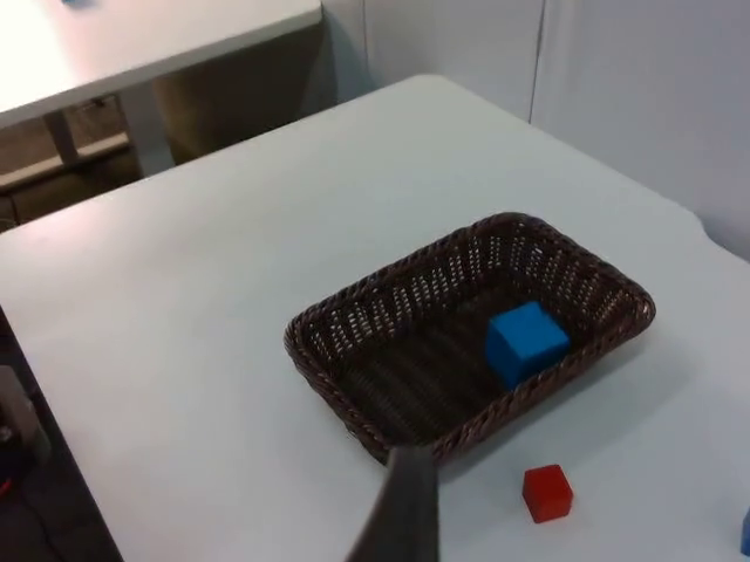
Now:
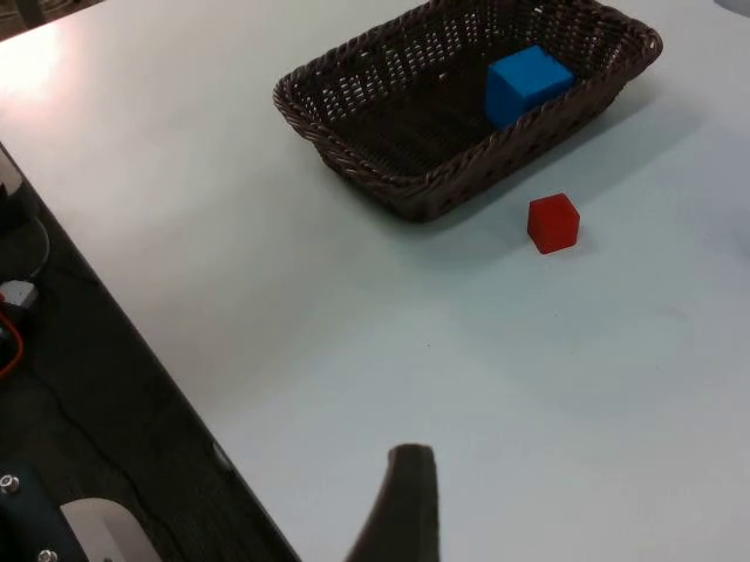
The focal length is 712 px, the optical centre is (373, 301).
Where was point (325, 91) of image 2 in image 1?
[333, 327]
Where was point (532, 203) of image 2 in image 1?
[527, 472]
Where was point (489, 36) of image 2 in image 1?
[491, 268]
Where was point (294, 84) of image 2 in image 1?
[305, 326]
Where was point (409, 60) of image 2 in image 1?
[415, 293]
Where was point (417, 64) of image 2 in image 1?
[423, 297]
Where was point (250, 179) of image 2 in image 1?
[256, 407]
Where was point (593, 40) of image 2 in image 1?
[589, 289]
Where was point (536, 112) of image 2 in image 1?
[533, 383]
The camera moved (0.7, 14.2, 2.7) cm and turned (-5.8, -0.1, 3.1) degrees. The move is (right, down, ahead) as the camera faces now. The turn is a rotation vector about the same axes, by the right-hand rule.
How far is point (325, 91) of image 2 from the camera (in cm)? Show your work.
Match in image 1: (333, 327)
Lens distortion: small
With the camera's turn undone = (333, 327) rotated by (5.8, 0.1, -3.1) degrees = (334, 257)
Shift in y = 257 - 91 = 166 px
Pixels from centre = 257 - 301 = -44 px
Depth = (focal length × move down - pixels from centre × move ahead) / shift = (712 × 14.2 - (-44) × 2.7) / 166 = (10110.4 - (-118.8)) / 166 = 10229.2 / 166 = 61.6 cm
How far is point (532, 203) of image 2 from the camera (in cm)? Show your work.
Match in image 1: (527, 472)
Lens distortion: small
With the camera's turn undone = (527, 472) rotated by (5.8, 0.1, -3.1) degrees = (532, 389)
Shift in y = 389 - 203 = 186 px
Pixels from centre = 389 - 301 = 88 px
Depth = (focal length × move down - pixels from centre × move ahead) / shift = (712 × 14.2 - 88 × 2.7) / 186 = (10110.4 - 237.6) / 186 = 9872.8 / 186 = 53.1 cm
